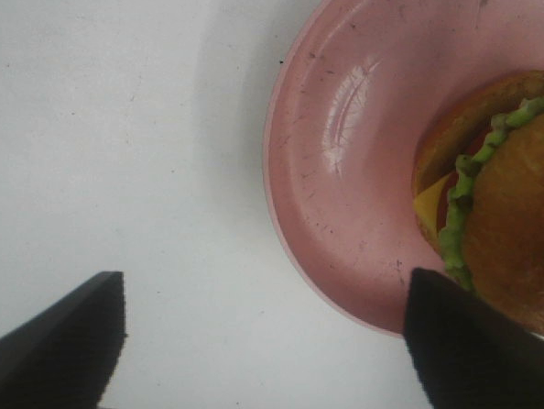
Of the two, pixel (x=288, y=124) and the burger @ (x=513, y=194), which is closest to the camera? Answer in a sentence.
I'd say the burger @ (x=513, y=194).
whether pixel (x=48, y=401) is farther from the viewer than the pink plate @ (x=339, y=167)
no
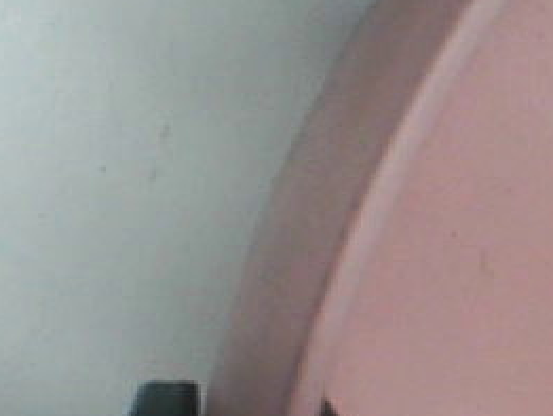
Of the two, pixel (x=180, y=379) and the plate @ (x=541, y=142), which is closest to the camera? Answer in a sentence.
I'd say the plate @ (x=541, y=142).
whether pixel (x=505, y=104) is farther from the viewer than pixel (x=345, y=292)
yes
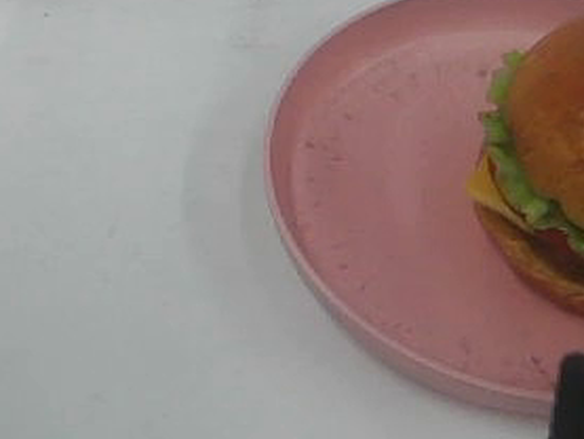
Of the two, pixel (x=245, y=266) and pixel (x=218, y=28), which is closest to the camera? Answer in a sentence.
I'd say pixel (x=245, y=266).
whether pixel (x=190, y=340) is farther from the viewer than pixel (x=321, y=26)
no
